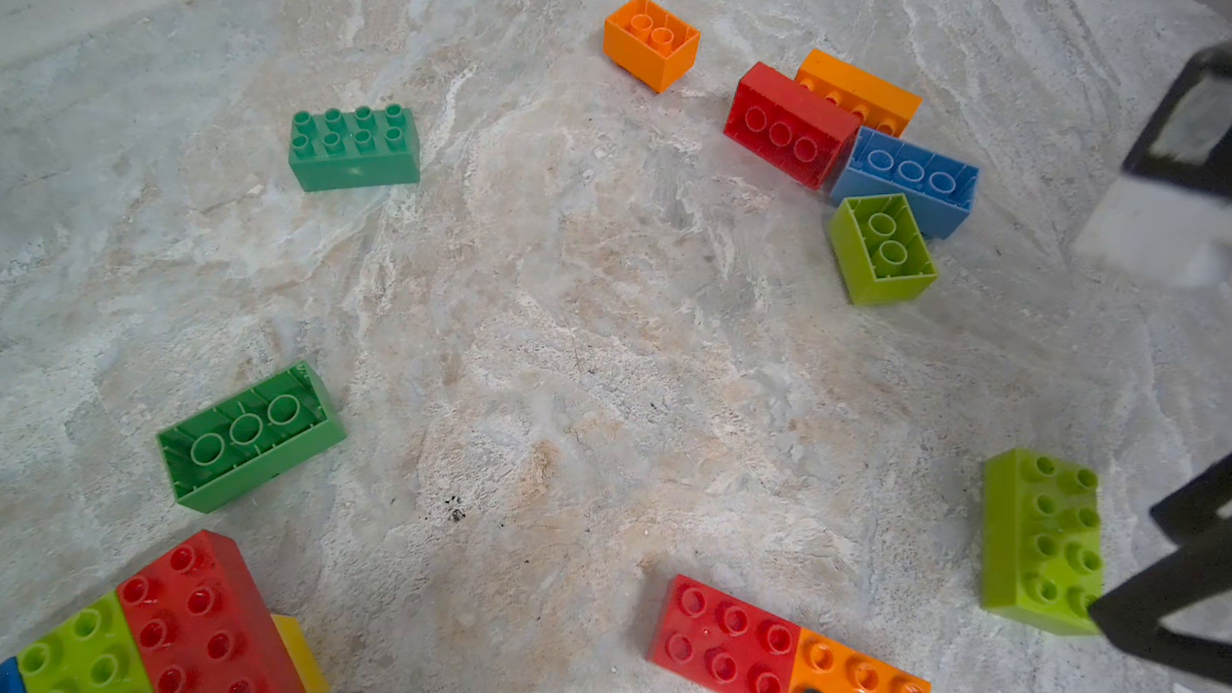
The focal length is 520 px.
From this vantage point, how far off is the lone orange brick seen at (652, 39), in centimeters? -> Roughly 29.6 centimeters.
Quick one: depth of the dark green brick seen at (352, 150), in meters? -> Maybe 0.269 meters.
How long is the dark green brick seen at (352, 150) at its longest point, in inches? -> Roughly 2.6 inches at its longest.
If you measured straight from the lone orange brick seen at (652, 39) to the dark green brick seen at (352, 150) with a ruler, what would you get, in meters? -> roughly 0.177 meters
